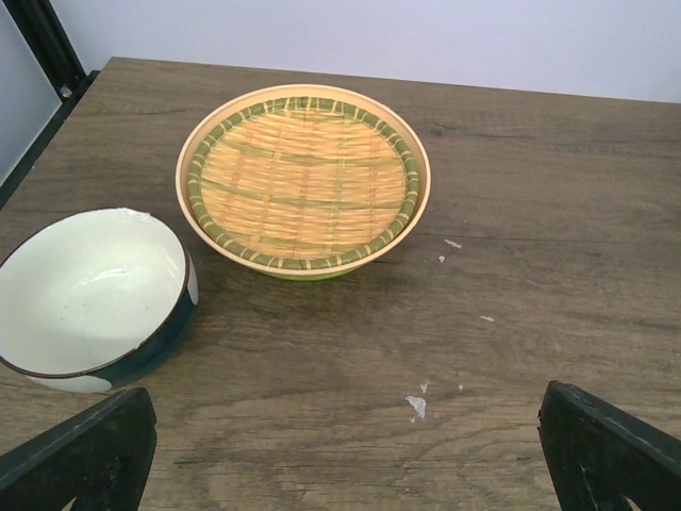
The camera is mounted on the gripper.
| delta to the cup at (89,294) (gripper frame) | left by 0.179 m, down by 0.073 m, forward by 0.180 m |
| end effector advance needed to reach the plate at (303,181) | 0.264 m |
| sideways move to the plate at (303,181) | left by 0.034 m |
